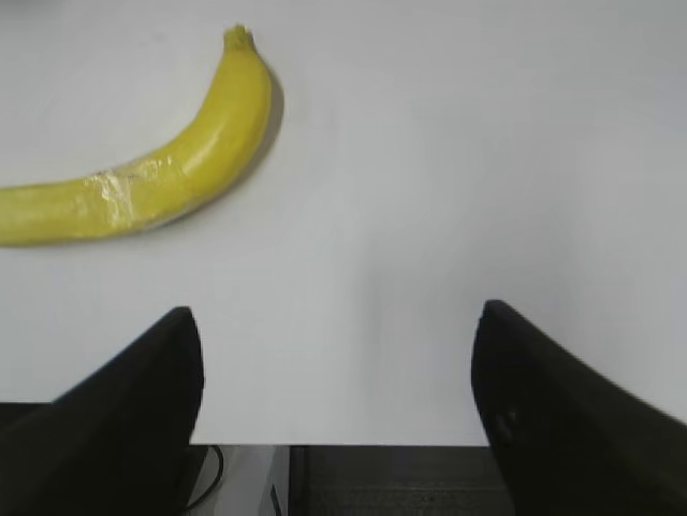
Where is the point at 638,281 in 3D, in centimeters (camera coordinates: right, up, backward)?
(16.2, -2.4, -29.4)

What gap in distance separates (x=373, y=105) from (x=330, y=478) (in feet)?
2.678

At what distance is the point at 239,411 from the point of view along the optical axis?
0.985 ft

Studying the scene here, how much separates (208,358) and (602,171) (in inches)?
9.42

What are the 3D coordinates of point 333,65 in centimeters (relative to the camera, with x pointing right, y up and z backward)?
(-0.7, 9.1, -27.8)

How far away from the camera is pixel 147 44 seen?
10.83 inches

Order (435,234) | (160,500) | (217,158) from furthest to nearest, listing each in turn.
1. (435,234)
2. (217,158)
3. (160,500)

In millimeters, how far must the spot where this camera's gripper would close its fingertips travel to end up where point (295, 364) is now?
184

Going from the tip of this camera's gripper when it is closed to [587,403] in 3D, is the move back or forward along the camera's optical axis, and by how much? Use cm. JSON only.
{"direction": "back", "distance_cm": 4.1}

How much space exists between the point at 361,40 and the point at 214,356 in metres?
0.189

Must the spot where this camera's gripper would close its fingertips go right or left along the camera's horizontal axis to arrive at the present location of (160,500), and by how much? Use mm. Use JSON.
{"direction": "left", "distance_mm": 32}

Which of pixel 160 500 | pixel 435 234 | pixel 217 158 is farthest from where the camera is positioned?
pixel 435 234

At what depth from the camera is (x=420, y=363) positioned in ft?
0.979

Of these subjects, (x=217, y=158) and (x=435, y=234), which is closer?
(x=217, y=158)

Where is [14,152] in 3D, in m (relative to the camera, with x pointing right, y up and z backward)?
(-0.175, 0.045, -0.280)

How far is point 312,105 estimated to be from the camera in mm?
280

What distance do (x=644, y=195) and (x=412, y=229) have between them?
0.127m

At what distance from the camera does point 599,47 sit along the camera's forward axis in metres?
0.279

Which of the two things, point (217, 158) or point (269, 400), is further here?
point (269, 400)

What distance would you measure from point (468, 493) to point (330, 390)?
76.8cm

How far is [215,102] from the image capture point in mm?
254

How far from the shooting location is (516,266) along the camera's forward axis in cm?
29.2

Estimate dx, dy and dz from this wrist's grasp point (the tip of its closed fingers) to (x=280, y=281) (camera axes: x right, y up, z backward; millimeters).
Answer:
(-35, 2, -171)

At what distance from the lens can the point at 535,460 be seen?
0.093 meters

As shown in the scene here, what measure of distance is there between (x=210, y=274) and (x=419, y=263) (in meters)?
0.115

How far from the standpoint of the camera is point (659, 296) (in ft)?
0.970
